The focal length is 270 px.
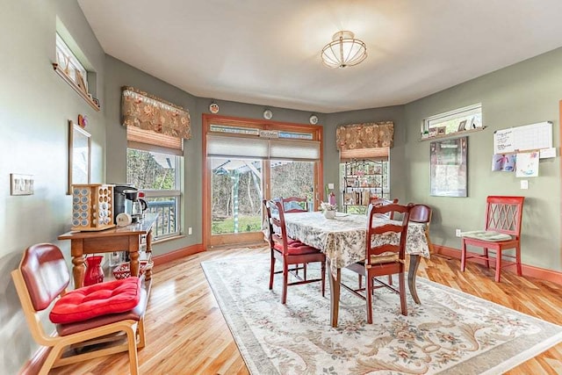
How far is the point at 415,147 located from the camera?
16.1ft

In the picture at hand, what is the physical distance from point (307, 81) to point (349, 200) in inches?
98.2

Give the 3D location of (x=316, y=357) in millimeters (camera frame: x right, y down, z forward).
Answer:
(231, 1108, 1770)

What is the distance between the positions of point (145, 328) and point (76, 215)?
1027 mm

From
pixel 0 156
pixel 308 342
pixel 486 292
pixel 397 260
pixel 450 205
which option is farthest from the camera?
pixel 450 205

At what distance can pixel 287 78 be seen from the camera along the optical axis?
12.8 ft

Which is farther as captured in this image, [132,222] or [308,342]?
[132,222]

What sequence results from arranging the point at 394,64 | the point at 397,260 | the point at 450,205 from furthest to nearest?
the point at 450,205 > the point at 394,64 > the point at 397,260

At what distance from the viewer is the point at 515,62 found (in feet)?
11.3

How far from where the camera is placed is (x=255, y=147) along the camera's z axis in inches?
198

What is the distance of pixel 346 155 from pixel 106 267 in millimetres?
4400

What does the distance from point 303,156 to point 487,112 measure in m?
2.96

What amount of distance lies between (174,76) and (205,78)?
0.44 meters

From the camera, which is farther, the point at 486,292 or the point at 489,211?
the point at 489,211

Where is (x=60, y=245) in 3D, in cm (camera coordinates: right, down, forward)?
(-168, 44, 207)

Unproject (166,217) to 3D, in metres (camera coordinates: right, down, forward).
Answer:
(-1.78, 0.46, 4.22)

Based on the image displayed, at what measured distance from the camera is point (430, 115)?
462 centimetres

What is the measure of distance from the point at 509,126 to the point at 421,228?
2352 millimetres

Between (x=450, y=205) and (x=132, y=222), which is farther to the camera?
(x=450, y=205)

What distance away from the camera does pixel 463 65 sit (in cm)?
350

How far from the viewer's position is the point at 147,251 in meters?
3.18

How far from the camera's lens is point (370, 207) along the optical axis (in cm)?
218

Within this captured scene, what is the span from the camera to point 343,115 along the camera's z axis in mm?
5512
